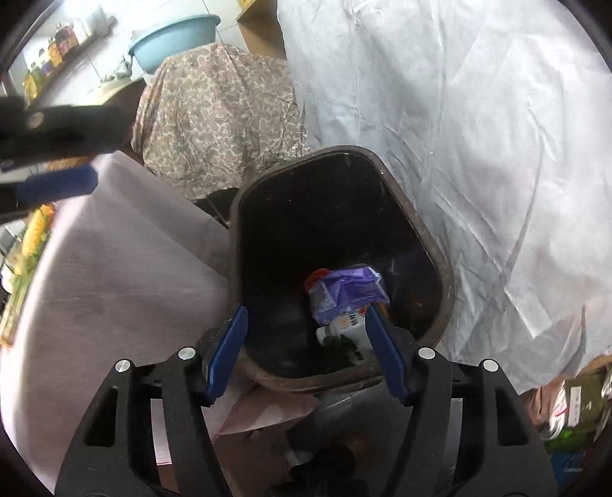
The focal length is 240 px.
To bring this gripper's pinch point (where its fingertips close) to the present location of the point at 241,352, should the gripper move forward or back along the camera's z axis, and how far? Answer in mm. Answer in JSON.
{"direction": "forward", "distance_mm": 61}

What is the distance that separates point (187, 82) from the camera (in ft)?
1.620

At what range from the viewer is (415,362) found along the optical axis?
0.069 metres

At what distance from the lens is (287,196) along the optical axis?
14.49 inches

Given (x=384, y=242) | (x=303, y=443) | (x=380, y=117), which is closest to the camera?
(x=380, y=117)

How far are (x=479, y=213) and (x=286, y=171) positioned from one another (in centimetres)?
26.4

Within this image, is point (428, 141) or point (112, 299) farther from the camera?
point (428, 141)

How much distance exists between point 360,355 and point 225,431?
32.1 cm

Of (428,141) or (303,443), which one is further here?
(303,443)

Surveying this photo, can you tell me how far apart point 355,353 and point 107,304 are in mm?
410

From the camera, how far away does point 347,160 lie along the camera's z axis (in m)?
0.322

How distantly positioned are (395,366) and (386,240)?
11.88 inches

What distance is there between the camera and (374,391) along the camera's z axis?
548 millimetres

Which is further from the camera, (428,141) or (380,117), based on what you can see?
(380,117)

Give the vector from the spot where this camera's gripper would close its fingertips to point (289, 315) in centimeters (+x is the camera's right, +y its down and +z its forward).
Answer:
(-2.8, 7.4, 23.9)

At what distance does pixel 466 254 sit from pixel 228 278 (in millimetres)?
255

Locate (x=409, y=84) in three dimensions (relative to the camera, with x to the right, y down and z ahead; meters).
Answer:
(0.107, -0.170, 0.186)

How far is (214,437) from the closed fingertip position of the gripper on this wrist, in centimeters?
13.5

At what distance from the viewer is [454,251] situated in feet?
0.730

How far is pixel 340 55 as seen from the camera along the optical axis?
10.48 inches

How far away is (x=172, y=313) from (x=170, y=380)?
6.00 inches

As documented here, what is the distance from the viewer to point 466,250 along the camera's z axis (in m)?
0.202

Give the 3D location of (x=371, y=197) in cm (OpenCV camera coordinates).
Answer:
(9.5, -7.3, 33.5)

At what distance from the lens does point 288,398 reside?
0.290 m

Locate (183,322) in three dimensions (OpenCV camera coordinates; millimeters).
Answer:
(-118, 71, 196)

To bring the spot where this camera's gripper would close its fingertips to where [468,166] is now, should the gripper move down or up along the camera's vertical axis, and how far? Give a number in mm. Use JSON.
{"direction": "up", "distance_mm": 106}

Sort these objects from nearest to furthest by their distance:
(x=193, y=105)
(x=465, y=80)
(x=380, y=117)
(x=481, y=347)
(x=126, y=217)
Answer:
(x=465, y=80)
(x=126, y=217)
(x=481, y=347)
(x=380, y=117)
(x=193, y=105)
